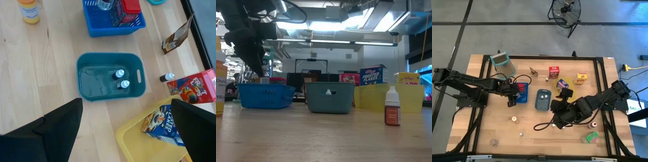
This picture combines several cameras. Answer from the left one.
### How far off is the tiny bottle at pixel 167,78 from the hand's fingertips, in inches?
12.9 in.

